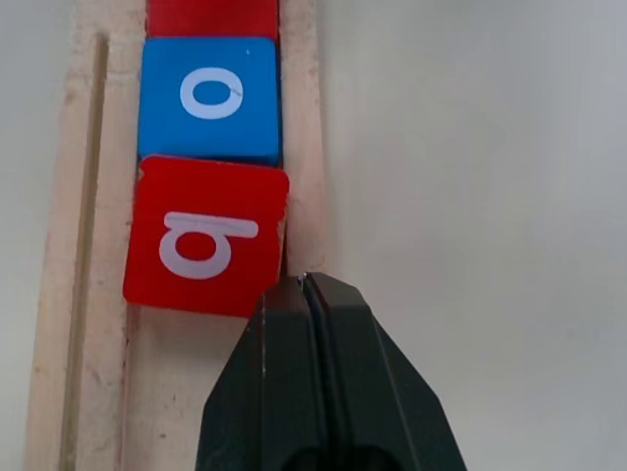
- Camera-to-spot at x=66, y=255 range in inches? Leave out the unit.
= 4.0
- Quick one: depth of the spot at x=188, y=260 in inches? Leave out the unit.
= 3.9
- how far away is the spot at x=204, y=213 from the camera in this shot
Give it in inches. Leave out the unit.
= 3.9
